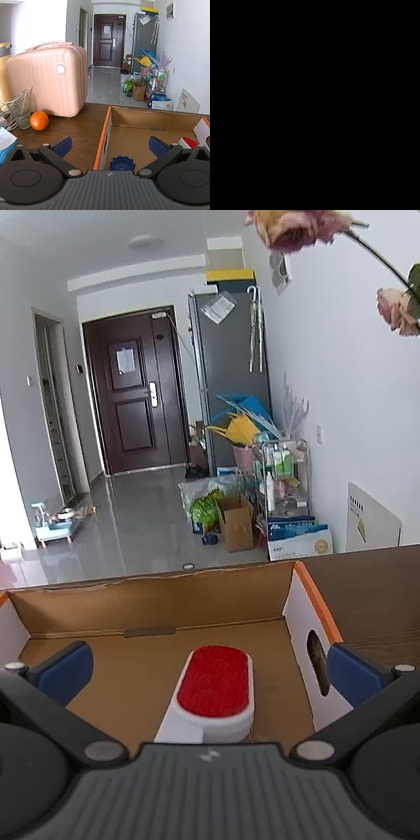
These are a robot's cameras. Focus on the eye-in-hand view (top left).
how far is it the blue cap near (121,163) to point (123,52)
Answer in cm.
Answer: About 450.8 centimeters apart.
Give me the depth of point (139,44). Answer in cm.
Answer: It's 247.6 centimeters away.
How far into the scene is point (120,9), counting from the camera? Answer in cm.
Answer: I'd estimate 331.8 centimeters.
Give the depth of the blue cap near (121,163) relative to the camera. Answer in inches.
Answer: Estimated at 9.7 inches.
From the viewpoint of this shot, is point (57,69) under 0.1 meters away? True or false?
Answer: False.
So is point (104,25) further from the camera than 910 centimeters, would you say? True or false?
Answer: False.
